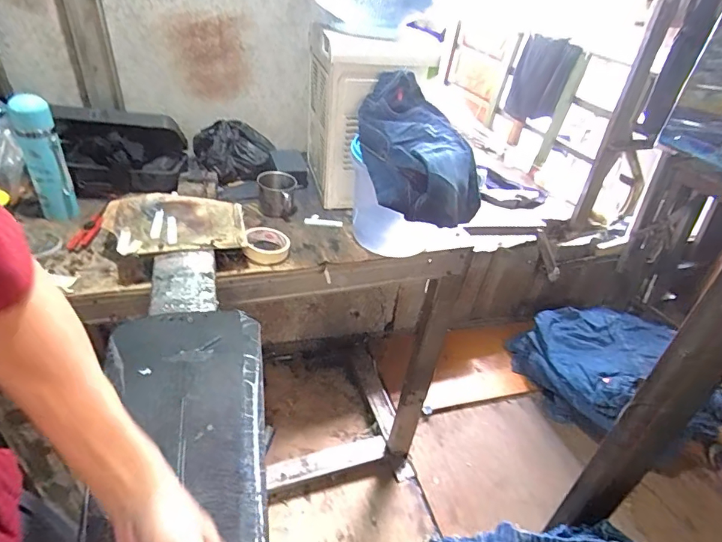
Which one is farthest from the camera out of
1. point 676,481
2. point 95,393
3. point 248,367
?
point 676,481

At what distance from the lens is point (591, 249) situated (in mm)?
2093

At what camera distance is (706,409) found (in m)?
1.569

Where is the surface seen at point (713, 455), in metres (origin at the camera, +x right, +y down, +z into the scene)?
(1.270, 0.667, 1.653)

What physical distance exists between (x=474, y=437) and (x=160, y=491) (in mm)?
1431

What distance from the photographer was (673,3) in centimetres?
157.2

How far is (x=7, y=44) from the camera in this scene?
1039 mm

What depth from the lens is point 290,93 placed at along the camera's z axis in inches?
51.12

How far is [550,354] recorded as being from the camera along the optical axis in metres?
1.817

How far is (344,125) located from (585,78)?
1620 mm

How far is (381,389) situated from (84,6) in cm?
139.3

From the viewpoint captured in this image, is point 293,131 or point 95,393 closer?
point 95,393

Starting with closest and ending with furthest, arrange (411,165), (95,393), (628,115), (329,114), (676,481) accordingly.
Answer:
(95,393) → (411,165) → (329,114) → (676,481) → (628,115)

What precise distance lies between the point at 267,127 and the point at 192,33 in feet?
0.956

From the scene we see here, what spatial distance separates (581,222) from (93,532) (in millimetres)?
2049

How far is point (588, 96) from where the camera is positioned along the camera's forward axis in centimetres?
209.6

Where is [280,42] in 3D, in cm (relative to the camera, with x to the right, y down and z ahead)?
(-21.1, -59.6, 119.7)

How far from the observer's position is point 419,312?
186.3 cm

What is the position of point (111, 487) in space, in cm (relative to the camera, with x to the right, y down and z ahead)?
(-20.7, 18.0, 38.0)

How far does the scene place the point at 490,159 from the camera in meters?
2.460

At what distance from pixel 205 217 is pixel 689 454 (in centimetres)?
182.4

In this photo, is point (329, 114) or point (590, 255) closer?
point (329, 114)

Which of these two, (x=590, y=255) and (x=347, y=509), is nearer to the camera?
(x=347, y=509)
